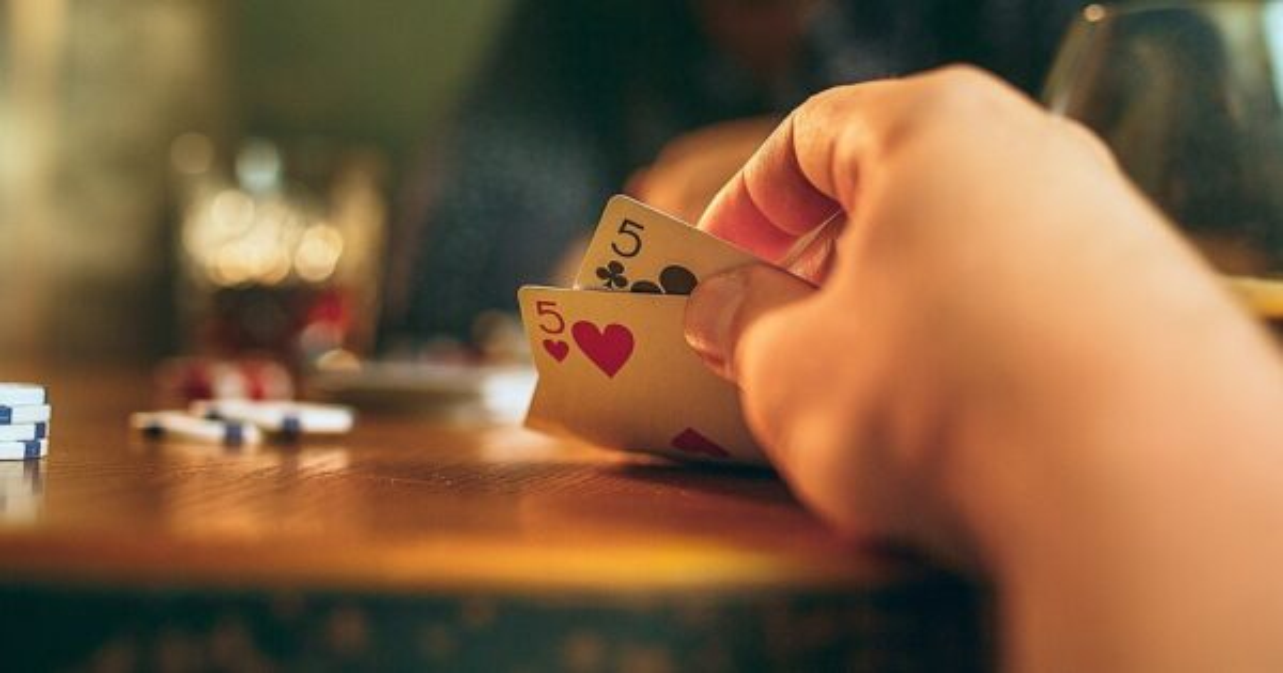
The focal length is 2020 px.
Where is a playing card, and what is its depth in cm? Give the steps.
Location: (629, 377)
Opposite edges: (518, 298), (764, 458)
Apparent size = √((764 − 518)² + (458 − 298)²) = 293 px
Actual size ≈ 6.3 cm
Depth = focal length × actual size ÷ apparent size = 2020 × 6.3 ÷ 293 = 43.4 cm
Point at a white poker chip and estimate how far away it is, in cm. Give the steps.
Location: (281, 415)
Opposite edges: (191, 409), (353, 421)
Apparent size = √((353 − 191)² + (421 − 409)²) = 162 px
Actual size ≈ 4.2 cm
Depth = focal length × actual size ÷ apparent size = 2020 × 4.2 ÷ 162 = 52.4 cm
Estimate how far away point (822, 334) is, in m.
0.347
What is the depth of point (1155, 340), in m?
0.321
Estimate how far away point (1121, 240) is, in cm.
33.3
